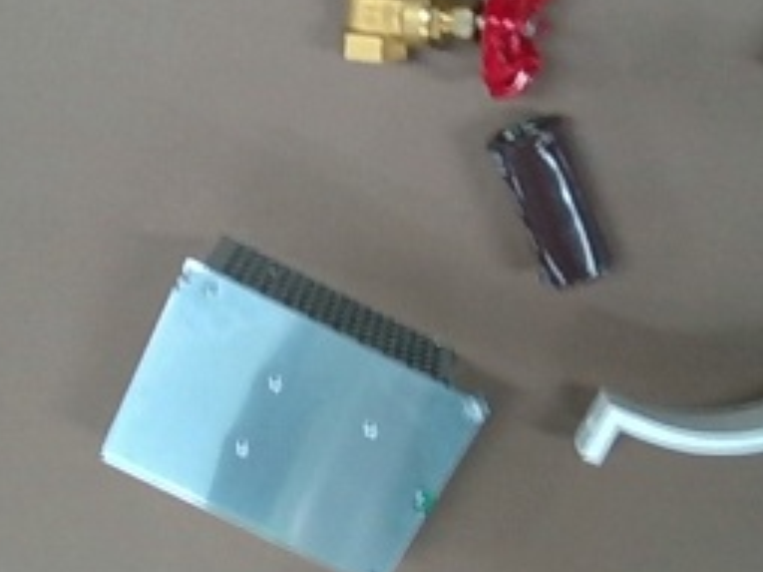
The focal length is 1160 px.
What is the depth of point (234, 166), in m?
0.467
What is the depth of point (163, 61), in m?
0.456
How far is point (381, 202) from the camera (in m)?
0.466
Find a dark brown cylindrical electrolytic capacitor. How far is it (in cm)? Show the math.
Pixel: (537, 163)
Opposite edges: (521, 120), (585, 279)
Size in the image = sqrt((585 - 521)^2 + (279 - 120)^2) = 171 px
Real size: about 6.5 cm
Distance = focal length * real size / size in the image = 1160 * 6.5 / 171 = 44.1 cm
